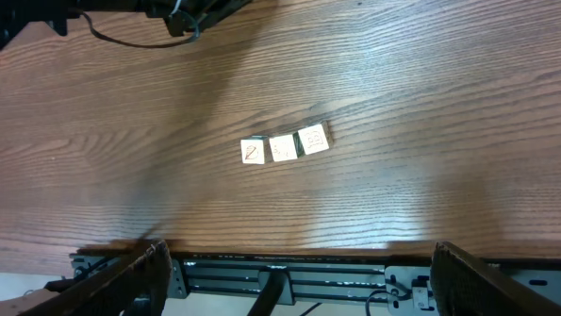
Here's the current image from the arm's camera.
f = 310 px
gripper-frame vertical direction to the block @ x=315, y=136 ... down
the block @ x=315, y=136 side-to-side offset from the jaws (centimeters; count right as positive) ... +1.7
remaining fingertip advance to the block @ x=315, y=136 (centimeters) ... 25.4
